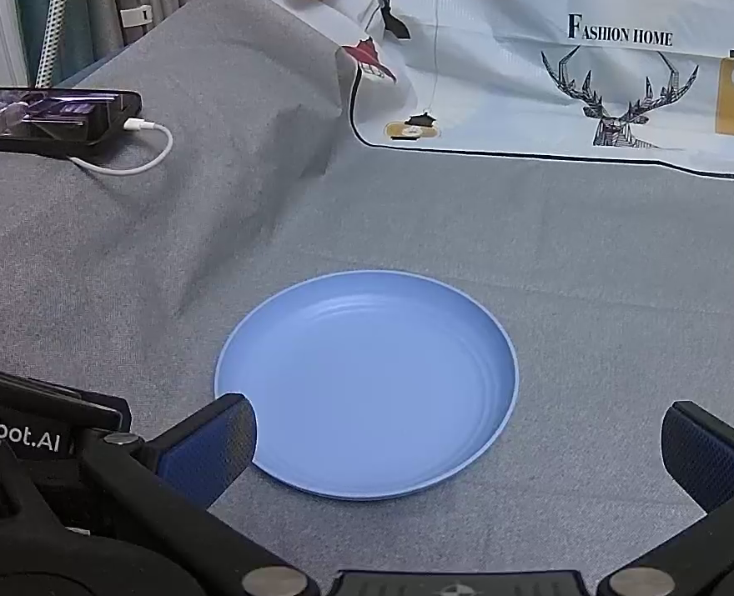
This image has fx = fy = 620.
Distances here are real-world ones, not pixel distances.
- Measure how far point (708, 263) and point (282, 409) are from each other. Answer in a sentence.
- Point (708, 263) and point (282, 409) sit about 14.7 inches from each other.
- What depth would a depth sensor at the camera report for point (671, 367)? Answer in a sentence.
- The depth of point (671, 367) is 16.2 inches.
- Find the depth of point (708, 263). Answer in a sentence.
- From the viewpoint of this photo, point (708, 263) is 19.1 inches away.
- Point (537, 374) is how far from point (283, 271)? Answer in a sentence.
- Between point (283, 271) and point (537, 374), the distance is 8.8 inches.
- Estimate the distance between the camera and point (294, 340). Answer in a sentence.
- The camera is separated from point (294, 340) by 17.7 inches.
